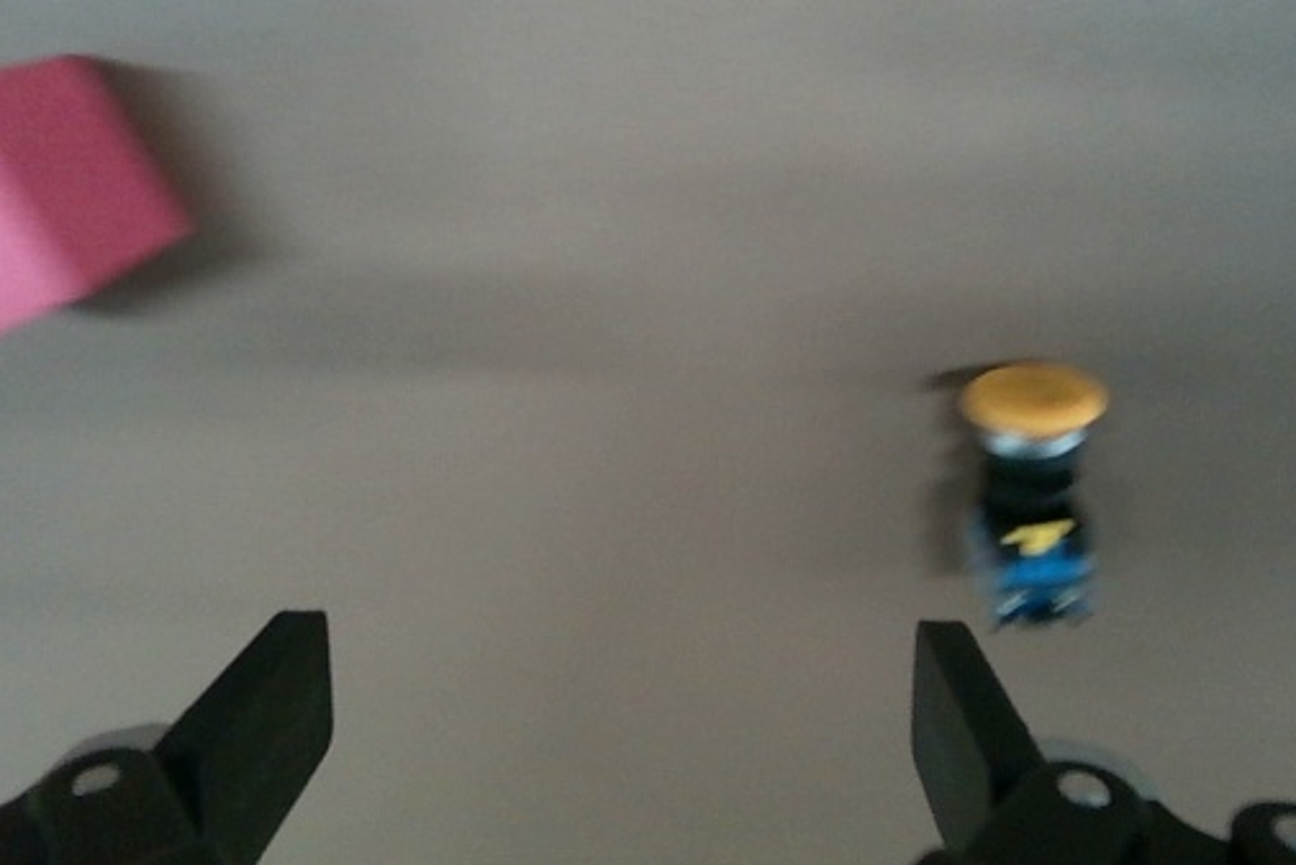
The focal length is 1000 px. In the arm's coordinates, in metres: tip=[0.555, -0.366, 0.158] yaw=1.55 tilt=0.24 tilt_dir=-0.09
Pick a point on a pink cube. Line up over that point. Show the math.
Pink cube: at (14, 196)
Where the gripper would land: (659, 335)
Gap right in the image ≈ -0.154 m
Gap up in the image ≈ 0.062 m
Image right, in the arm's axes = (cos(yaw), sin(yaw)) = (cos(1.55), sin(1.55)) = (0.021, 1.000)
Image up, in the arm's axes = (-sin(yaw), cos(yaw)) = (-1.000, 0.021)
Move = gap right × image right + gap up × image up = -0.154 × (0.021, 1.000) + 0.062 × (-1.000, 0.021) = (-0.065, -0.153) m
Goal = tip + move = (0.555, -0.366) + (-0.065, -0.153) = (0.490, -0.519) m
Length of the move = √((-0.065)² + (-0.153)²) = 0.166 m
Lined up before moving (within 0.02 m)? 0.166 ≥ 0.02, so no
